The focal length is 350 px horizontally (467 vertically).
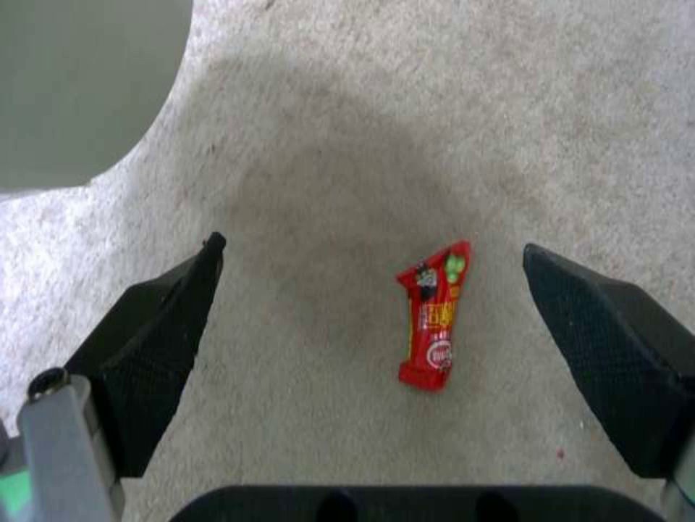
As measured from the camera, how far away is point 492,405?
0.195m

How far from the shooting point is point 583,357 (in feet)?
0.305

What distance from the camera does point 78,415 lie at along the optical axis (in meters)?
0.064

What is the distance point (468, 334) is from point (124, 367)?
0.182m

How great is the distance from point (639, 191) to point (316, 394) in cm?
22.0

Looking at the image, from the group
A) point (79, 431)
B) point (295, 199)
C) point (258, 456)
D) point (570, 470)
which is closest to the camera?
point (79, 431)

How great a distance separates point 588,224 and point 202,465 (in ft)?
0.874

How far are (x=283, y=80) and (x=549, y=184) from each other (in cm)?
22.9

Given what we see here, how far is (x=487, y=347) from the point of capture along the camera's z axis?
0.674ft

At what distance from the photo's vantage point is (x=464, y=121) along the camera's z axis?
0.260 meters

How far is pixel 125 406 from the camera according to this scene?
7.4 cm

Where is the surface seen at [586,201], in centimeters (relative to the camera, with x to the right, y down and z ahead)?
(15.0, -2.9, 21.8)

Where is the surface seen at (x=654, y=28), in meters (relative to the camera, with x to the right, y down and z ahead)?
(0.217, -0.124, 0.245)

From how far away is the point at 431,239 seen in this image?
0.236 m

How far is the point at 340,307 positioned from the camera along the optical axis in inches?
9.31

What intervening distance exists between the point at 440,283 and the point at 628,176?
0.416 feet

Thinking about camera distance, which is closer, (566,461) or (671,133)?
(566,461)

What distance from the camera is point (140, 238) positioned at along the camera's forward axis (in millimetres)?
302

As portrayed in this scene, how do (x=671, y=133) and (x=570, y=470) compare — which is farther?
(x=671, y=133)

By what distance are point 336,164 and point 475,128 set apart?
10.5 centimetres

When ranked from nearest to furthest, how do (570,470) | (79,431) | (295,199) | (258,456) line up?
(79,431)
(570,470)
(258,456)
(295,199)

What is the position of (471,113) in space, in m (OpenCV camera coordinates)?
(0.092, -0.083, 0.260)

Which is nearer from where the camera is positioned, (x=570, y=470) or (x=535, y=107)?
(x=570, y=470)
